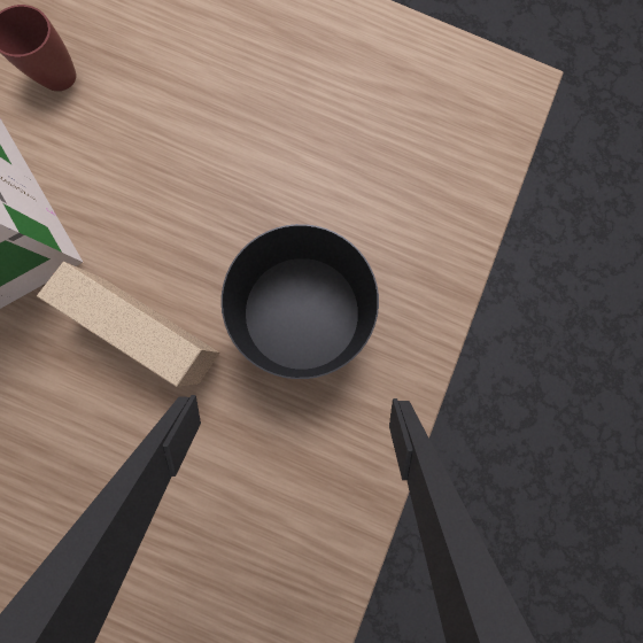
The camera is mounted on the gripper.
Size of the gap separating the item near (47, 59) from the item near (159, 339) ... 19.3 cm
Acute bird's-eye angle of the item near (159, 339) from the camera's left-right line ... 32°
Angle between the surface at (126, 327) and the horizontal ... 0°
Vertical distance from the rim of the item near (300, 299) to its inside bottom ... 6.3 cm
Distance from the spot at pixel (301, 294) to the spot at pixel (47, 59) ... 30.9 cm
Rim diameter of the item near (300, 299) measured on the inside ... 11.3 cm
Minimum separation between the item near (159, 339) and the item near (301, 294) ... 2.7 cm
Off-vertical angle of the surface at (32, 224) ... 0°
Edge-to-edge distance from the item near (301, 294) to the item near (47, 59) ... 26.3 cm
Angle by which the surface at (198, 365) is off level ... 89°
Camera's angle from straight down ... 8°
